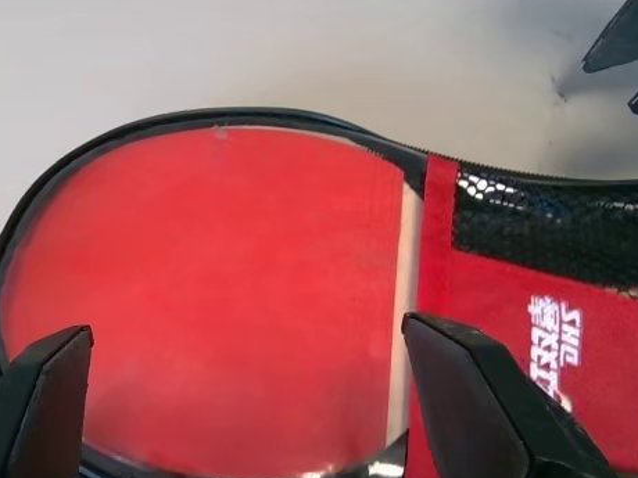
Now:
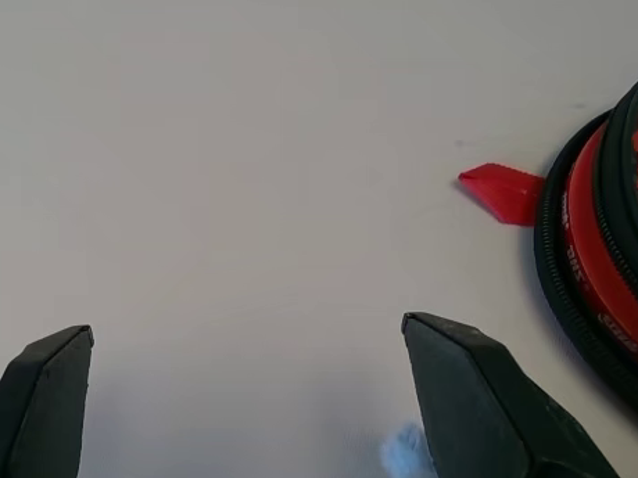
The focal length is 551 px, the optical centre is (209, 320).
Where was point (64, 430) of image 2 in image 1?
on the gripper
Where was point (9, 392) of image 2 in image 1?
on the gripper
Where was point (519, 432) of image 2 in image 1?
on the gripper
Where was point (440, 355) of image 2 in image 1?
on the gripper
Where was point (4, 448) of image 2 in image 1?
on the gripper
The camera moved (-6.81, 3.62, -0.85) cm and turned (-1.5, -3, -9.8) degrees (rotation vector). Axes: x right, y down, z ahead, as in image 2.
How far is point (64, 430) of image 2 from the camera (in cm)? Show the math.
Match in image 1: it moves with the camera, so can't triangulate
Estimated depth ≈ 10.4 cm
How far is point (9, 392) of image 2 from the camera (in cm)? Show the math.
Match in image 1: it moves with the camera, so can't triangulate
Estimated depth ≈ 9.1 cm
